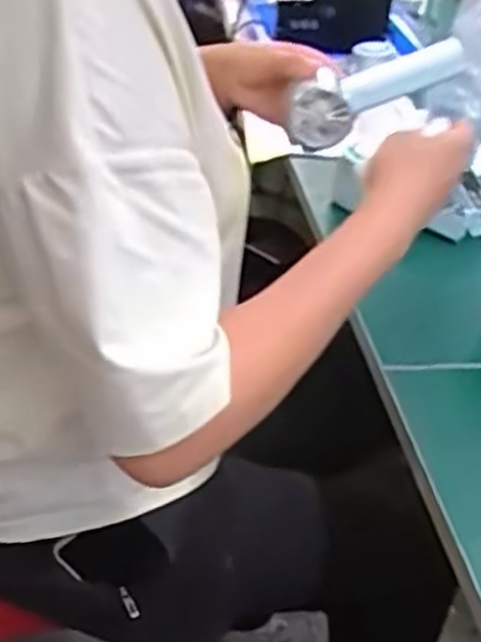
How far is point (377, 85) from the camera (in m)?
0.67
